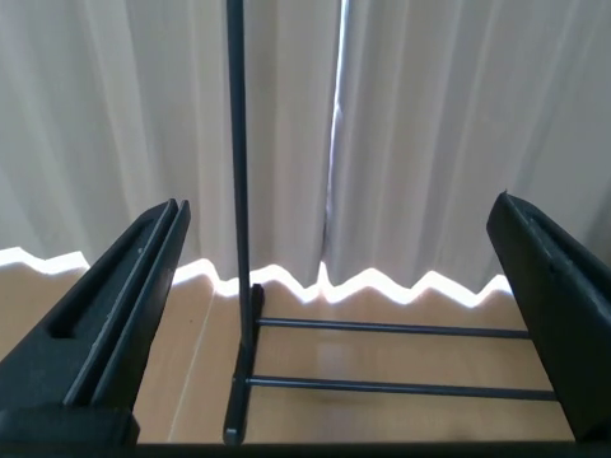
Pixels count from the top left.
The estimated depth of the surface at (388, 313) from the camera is 1028 millimeters.
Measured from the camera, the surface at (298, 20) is 760 millimeters away.
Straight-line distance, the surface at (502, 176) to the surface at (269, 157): 511 millimeters.
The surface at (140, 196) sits 998 millimeters from the camera.
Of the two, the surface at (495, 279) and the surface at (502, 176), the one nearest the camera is the surface at (502, 176).
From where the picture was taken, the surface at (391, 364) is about 912 millimeters away.
